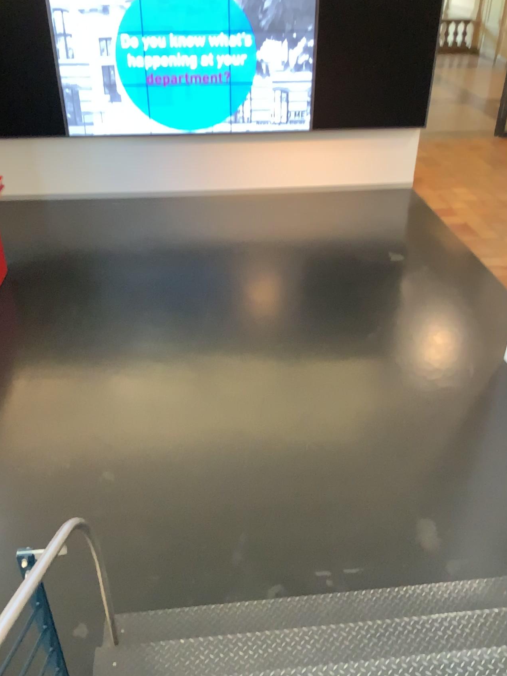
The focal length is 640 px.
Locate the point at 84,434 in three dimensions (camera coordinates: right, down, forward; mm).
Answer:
(-1225, 699, 4606)

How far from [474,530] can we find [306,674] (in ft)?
5.46

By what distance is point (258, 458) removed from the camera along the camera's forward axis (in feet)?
14.6

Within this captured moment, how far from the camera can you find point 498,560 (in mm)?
3604

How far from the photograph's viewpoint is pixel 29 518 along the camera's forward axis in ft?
12.8

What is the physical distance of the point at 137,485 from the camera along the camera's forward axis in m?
4.19

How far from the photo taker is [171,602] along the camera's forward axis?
3362mm

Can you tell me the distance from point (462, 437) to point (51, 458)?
2.91 m

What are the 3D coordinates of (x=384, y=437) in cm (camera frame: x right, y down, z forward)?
(94, 72, 461)

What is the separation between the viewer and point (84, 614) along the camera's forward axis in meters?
3.32

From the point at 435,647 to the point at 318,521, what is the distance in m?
1.23

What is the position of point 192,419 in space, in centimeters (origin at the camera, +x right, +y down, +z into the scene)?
(-46, 61, 479)

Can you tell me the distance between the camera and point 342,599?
11.0 ft

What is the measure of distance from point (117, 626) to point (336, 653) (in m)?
1.09

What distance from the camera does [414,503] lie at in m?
4.08

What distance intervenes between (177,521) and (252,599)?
0.78 m

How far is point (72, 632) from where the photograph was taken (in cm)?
318
